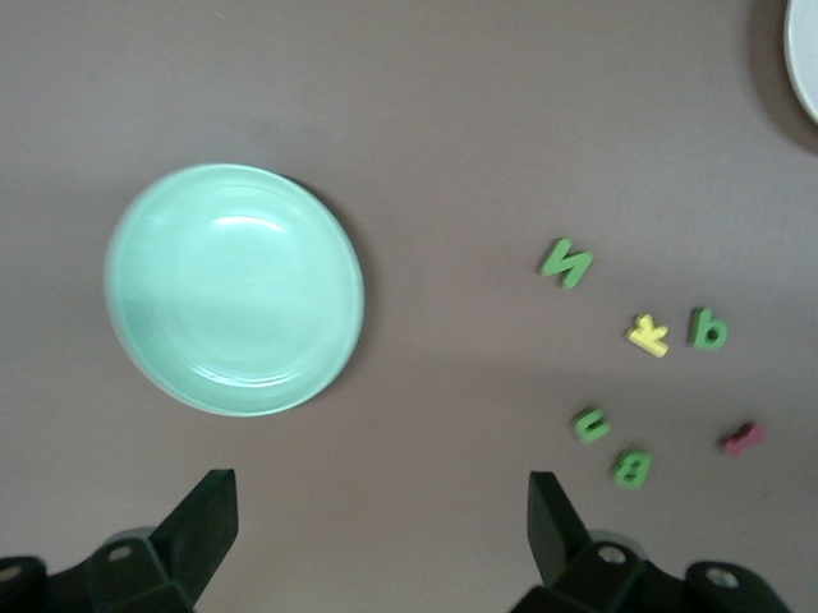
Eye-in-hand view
Please say distance from gripper finger tip until the green plate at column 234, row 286. [m]
=> 0.286 m
